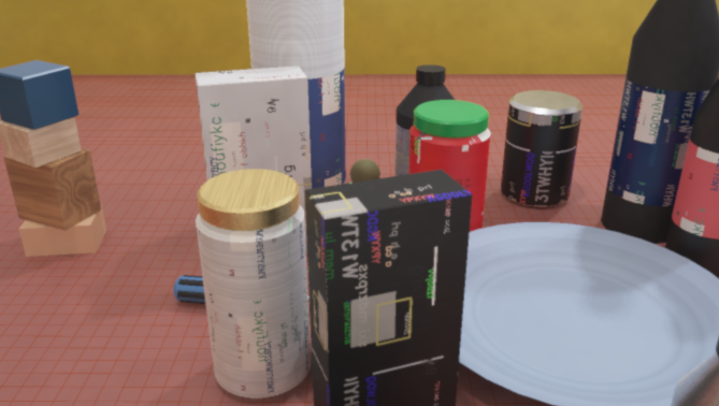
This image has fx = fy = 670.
**Can you see whether the spot at (x=606, y=200) or the box seen at (x=386, y=294) is farther from the camera?**
spot at (x=606, y=200)

**Can you tell how far the block seen at (x=34, y=93) is from the camera in meters?**
0.549

**Work out how far the ball seen at (x=364, y=171) is from the camera's viewpoint. In meters, please.**
0.732

